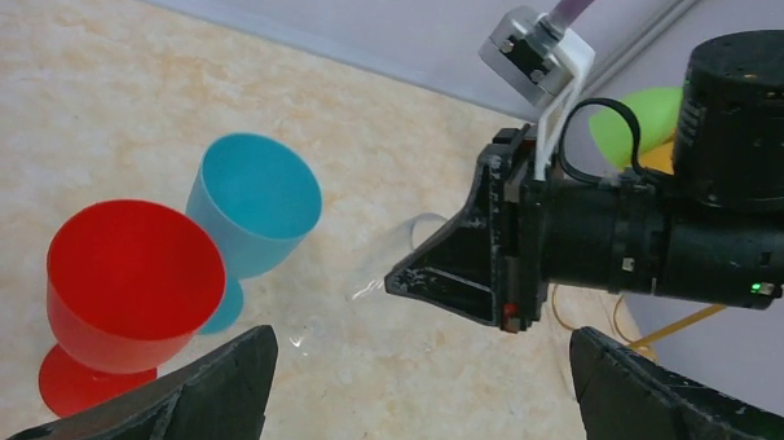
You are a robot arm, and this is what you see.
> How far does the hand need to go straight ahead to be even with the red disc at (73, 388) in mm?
81 millimetres
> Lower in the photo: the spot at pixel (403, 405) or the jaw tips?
The spot at pixel (403, 405)
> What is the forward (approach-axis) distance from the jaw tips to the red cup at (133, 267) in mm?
114 millimetres
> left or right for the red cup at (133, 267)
Left
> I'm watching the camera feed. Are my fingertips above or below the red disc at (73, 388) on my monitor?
Above
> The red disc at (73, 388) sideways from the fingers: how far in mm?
Left: 246 millimetres
